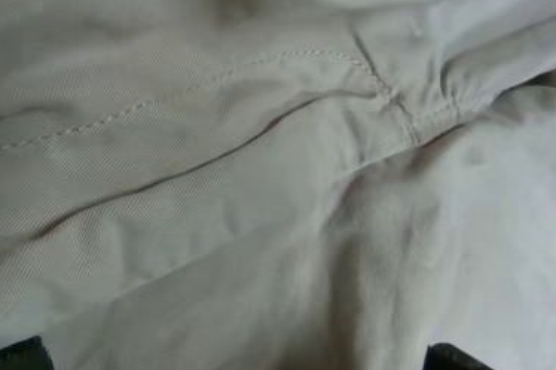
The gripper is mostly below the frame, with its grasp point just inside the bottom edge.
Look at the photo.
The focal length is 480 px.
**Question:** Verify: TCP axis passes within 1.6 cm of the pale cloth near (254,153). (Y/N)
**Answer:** N

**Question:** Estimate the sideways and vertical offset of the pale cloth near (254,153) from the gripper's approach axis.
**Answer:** 5 mm to the right / 29 mm up

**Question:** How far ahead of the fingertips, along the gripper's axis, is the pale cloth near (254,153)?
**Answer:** 38 mm

